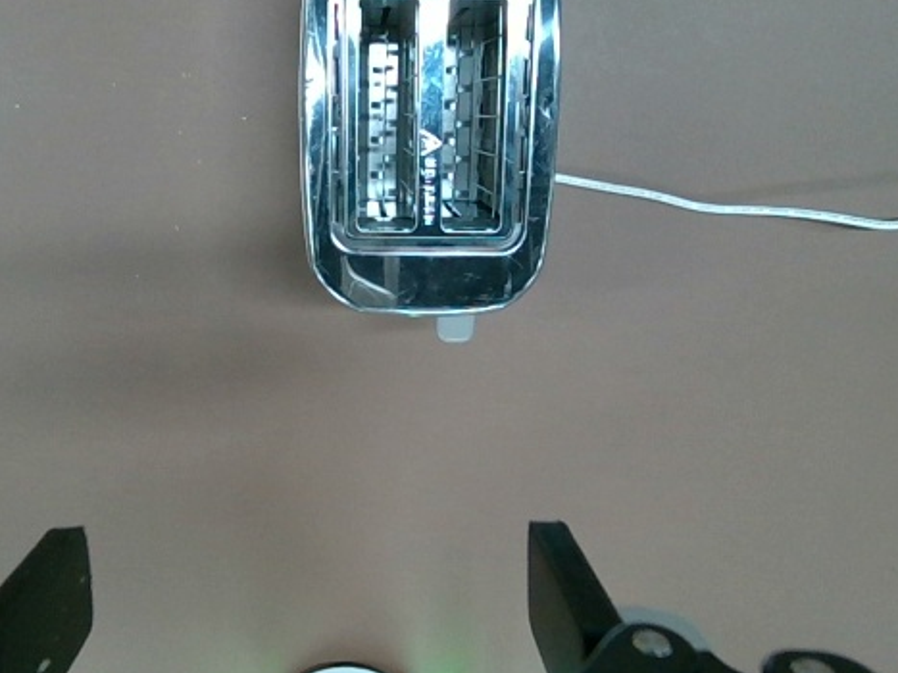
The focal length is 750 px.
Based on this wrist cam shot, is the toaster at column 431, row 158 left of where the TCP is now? No.
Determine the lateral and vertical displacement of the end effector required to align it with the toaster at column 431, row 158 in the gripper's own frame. Right 58 millimetres, up 91 millimetres.
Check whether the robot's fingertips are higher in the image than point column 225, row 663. Yes.
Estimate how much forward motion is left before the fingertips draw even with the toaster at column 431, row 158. 296 millimetres.
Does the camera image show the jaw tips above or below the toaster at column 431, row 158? Below.
